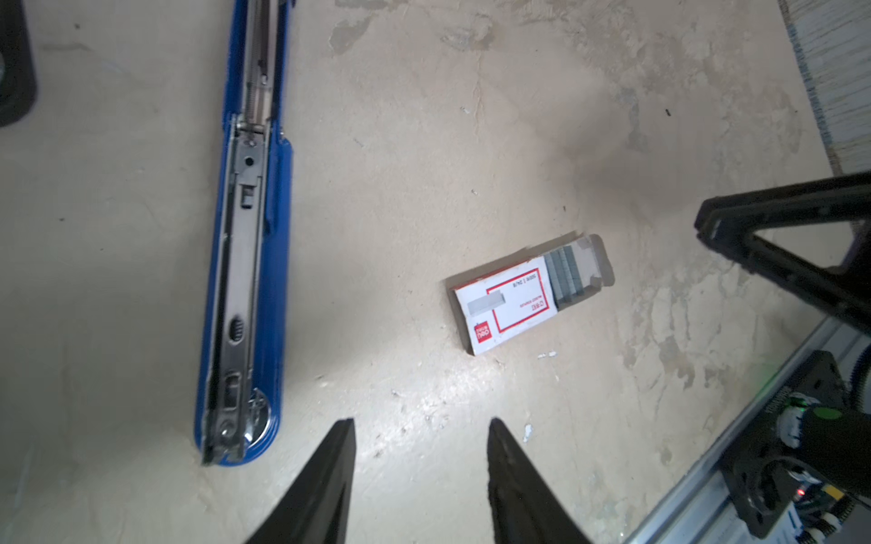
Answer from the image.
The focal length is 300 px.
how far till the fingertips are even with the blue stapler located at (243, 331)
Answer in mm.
That'd be 43 millimetres.
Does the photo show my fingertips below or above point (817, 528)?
In the photo, the fingertips are above point (817, 528).
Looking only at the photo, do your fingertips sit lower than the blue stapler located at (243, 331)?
Yes.
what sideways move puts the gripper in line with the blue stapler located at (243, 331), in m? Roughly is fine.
0.07 metres to the left or so.
